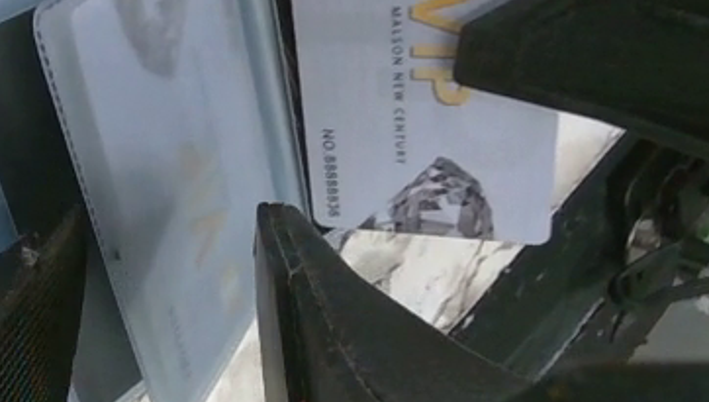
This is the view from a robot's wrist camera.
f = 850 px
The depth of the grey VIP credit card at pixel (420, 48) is 17.6 centimetres.
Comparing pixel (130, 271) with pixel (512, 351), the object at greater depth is pixel (512, 351).
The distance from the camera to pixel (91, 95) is 13.3 centimetres.
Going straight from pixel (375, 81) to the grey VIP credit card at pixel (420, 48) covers 1.2 centimetres.
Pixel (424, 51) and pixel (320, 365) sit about 10.5 centimetres from each other.
